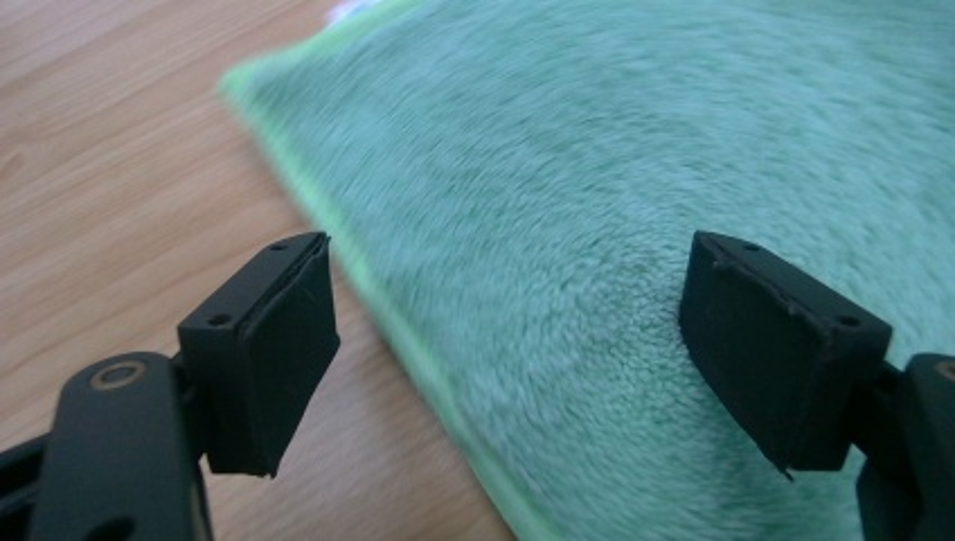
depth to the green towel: 4.6 in
